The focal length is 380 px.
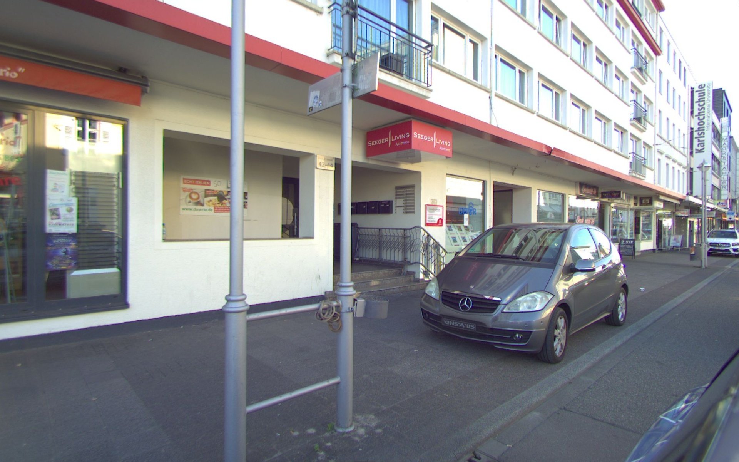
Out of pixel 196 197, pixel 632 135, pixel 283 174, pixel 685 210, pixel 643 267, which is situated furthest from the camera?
pixel 685 210

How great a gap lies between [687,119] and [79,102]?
42.5m

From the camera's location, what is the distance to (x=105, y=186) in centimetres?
499

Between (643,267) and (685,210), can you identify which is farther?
(685,210)

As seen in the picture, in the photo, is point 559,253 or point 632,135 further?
point 632,135

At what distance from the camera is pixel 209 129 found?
18.7 feet

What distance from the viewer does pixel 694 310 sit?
7156 millimetres

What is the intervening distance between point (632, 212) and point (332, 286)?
20872 millimetres

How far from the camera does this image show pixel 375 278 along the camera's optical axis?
27.1 ft

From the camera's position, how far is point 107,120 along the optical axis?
16.0ft

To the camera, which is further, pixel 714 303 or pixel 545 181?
pixel 545 181

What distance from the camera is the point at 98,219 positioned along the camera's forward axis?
4938 mm

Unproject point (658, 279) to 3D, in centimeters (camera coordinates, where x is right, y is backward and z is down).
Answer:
(871, -1131, 151)

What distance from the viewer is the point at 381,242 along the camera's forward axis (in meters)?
9.77

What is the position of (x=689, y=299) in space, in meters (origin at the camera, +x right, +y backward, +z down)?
(7.07, -8.30, 1.53)

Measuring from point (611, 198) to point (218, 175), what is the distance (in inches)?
744

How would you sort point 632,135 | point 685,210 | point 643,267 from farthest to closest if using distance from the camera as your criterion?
point 685,210, point 632,135, point 643,267

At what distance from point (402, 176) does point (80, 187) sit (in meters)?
6.54

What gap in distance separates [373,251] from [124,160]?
633 centimetres

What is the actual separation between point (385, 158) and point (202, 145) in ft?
12.3

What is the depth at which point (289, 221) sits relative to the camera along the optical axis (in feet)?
29.6

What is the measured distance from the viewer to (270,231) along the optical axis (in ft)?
46.9

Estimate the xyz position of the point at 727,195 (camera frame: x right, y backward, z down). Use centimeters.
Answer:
(4918, -5177, -406)
